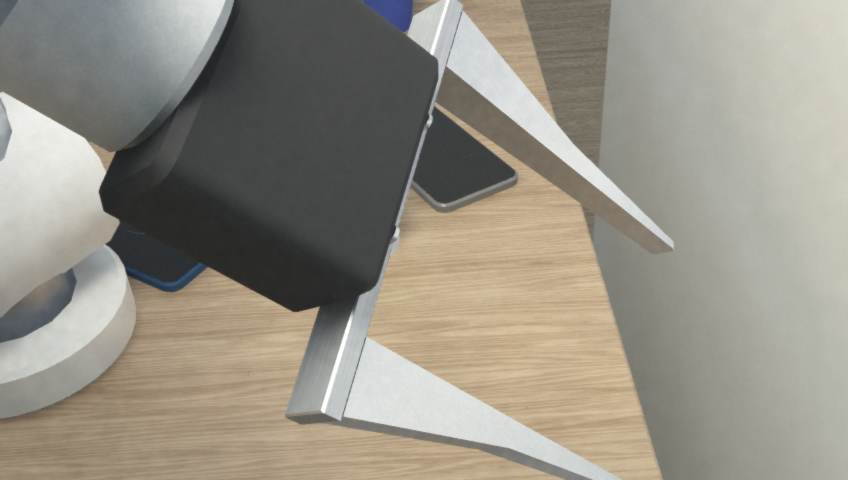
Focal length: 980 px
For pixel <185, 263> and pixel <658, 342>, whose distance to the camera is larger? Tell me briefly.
Pixel <658, 342> sits farther back.
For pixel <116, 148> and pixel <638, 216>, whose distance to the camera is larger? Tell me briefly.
Pixel <638, 216> sits farther back.
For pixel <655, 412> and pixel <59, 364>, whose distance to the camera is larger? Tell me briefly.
Pixel <655, 412> sits farther back.
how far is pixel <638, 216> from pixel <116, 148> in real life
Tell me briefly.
My estimate is 175mm.
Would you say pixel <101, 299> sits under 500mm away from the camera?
No
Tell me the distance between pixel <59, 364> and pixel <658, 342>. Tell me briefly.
Somewhere around 655mm.
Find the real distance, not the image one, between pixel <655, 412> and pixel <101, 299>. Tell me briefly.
~666mm
